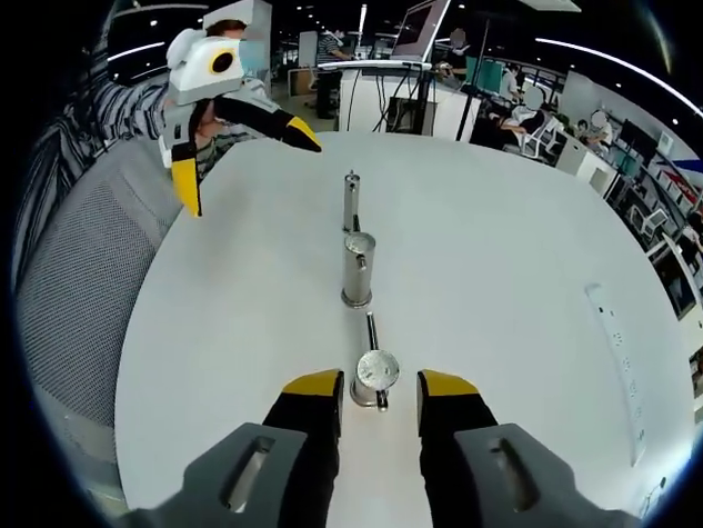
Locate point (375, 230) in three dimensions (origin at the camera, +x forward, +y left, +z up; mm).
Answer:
(251, -26, 36)

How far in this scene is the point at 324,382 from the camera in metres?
0.093

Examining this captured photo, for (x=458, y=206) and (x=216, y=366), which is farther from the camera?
(x=458, y=206)

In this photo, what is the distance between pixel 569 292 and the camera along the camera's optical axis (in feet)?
0.652

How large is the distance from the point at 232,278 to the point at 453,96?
2.066 metres

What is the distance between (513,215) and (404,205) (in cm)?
17.9

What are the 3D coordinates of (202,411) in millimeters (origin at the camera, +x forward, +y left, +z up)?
(125, 116, -110)

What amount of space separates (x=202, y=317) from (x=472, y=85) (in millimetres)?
1891

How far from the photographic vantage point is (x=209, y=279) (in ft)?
0.671

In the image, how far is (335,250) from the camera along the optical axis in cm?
23.1

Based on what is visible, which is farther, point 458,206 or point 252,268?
point 458,206

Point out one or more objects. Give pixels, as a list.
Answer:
- grey mesh chair (76, 276)

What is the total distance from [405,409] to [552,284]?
23.2cm

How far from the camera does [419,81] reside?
0.555 m

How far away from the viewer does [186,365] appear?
0.485 ft

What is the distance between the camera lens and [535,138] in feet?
5.092

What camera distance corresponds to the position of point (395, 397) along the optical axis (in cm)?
14.4

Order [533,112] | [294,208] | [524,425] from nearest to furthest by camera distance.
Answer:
[524,425] → [294,208] → [533,112]
